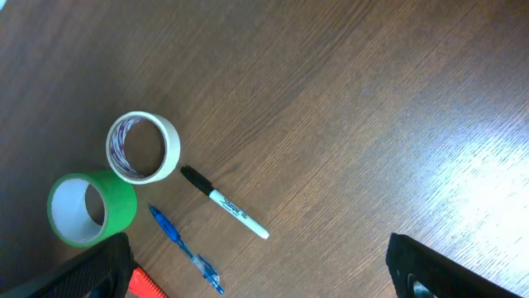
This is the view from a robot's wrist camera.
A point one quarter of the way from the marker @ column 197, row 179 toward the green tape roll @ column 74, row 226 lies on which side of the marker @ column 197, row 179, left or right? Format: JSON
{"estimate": "left"}
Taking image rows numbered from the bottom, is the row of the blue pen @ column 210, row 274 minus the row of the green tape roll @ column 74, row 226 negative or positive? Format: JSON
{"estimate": "negative"}
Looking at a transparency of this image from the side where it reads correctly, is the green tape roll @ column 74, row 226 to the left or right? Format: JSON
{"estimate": "left"}
